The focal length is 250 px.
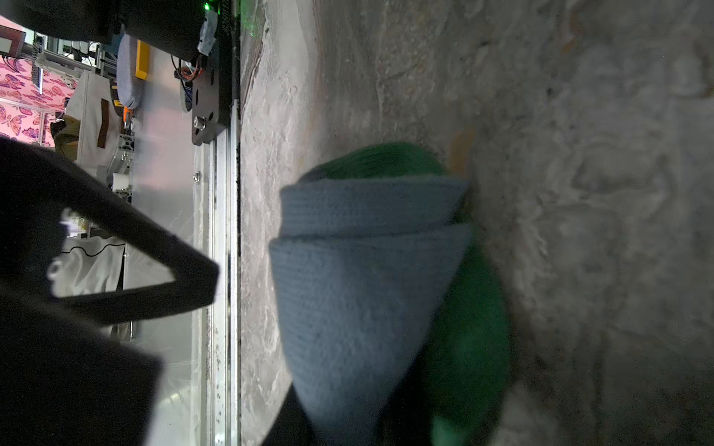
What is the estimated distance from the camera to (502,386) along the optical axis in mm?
72

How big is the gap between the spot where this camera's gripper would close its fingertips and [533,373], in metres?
0.060

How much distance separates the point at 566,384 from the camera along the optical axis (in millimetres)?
65

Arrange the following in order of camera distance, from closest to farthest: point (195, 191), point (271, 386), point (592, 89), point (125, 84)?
point (592, 89) < point (271, 386) < point (195, 191) < point (125, 84)

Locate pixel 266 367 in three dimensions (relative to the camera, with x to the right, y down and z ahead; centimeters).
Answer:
(-5.0, 9.0, 16.1)

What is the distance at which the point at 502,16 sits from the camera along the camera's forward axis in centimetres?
8.0

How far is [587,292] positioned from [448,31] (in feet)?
0.293

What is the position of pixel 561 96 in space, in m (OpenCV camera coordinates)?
(0.060, -0.031, 0.069)

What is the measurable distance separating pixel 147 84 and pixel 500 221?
0.653 metres

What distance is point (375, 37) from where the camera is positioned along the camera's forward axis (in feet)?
0.376

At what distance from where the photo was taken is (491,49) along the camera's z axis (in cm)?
8.1

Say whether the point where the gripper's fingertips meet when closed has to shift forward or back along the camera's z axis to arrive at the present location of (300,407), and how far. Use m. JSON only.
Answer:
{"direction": "back", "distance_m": 0.036}

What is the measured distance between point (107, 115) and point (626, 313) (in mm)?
1205

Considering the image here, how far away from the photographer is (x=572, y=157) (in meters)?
0.066

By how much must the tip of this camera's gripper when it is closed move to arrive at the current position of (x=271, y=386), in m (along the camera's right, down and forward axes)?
(-0.044, 0.048, 0.061)

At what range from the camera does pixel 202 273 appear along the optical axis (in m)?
0.096

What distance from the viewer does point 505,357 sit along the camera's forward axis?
70 mm

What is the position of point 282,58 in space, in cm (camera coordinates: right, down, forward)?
(-4.2, -10.0, 16.8)

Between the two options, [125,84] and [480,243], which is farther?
[125,84]

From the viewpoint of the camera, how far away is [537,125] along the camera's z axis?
0.072 m

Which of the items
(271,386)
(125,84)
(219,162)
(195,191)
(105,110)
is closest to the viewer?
(271,386)

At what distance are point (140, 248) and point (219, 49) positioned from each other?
0.647 feet

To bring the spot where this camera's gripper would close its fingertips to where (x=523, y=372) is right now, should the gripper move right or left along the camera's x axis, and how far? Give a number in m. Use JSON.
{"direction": "right", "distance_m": 0.052}

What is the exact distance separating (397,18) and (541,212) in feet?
0.302

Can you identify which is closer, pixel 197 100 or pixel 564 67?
pixel 564 67

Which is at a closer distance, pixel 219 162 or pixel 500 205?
pixel 500 205

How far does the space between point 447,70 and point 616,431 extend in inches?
4.16
